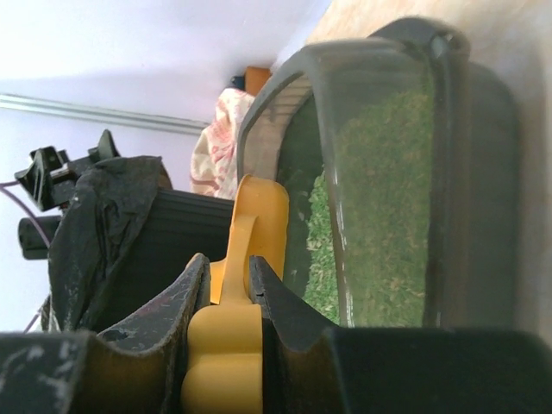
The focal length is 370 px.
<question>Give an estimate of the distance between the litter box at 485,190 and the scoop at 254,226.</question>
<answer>11.6 centimetres</answer>
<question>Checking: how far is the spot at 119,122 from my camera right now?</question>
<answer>96.9 centimetres</answer>
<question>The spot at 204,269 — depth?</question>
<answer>12.2 centimetres</answer>
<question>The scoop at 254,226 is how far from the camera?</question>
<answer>19.3 centimetres</answer>
